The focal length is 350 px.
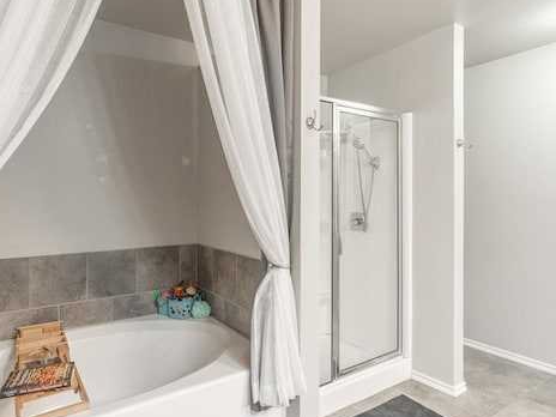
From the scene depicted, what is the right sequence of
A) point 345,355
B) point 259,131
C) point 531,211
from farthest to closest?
point 531,211 > point 345,355 > point 259,131

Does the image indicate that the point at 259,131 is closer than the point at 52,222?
Yes

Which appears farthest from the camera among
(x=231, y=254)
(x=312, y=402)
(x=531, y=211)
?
(x=531, y=211)

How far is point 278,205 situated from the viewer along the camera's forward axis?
1496 millimetres

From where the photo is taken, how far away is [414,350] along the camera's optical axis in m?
2.80

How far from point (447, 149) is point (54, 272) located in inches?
107

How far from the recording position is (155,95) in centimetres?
235

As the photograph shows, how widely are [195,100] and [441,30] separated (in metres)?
1.82

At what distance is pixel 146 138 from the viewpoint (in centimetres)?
233

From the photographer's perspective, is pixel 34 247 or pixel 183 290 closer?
pixel 34 247

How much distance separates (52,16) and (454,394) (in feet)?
9.85

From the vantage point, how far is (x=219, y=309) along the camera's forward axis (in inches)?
86.9

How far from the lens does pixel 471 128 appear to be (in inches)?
131

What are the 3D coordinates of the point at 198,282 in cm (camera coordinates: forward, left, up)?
(248, 58, -53)

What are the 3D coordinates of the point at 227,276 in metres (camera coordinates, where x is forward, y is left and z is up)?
(2.13, 0.32, -0.41)

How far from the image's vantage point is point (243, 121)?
1326 mm

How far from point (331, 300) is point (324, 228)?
49cm

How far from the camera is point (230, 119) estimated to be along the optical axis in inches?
51.9

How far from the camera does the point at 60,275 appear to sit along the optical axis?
6.64 feet

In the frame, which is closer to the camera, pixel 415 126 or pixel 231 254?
pixel 231 254

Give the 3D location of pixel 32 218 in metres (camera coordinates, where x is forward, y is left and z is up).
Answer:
(1.93, 1.46, -0.06)

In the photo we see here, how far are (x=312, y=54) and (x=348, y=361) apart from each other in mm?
1996

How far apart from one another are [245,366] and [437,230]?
67.8 inches
